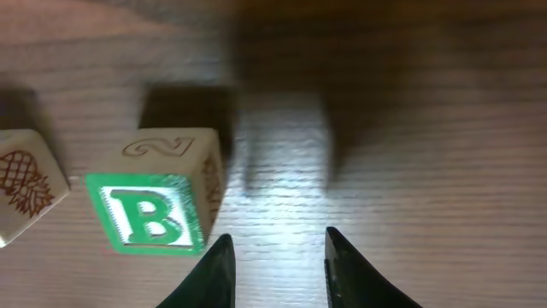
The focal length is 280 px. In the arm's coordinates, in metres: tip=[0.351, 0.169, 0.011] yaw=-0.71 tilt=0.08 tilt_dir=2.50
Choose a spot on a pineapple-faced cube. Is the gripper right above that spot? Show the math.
Pineapple-faced cube: at (26, 193)
Going straight down, the gripper lands at: (274, 216)
Error right in the image ≈ -0.087 m
Error up in the image ≈ 0.018 m
Image right, in the arm's axes = (cos(yaw), sin(yaw)) = (cos(-0.71), sin(-0.71)) = (0.758, -0.652)
Image up, in the arm's axes = (-sin(yaw), cos(yaw)) = (0.652, 0.758)
Move = error right * image right + error up * image up = -0.087 * (0.758, -0.652) + 0.018 * (0.652, 0.758) = (-0.054, 0.070) m
New position = tip + move = (0.351, 0.169) + (-0.054, 0.070) = (0.297, 0.239) m
Distance to move = sqrt((-0.054)^2 + 0.070^2) = 0.088 m
Lined up (within 0.02 m)? 0.088 >= 0.02, so no
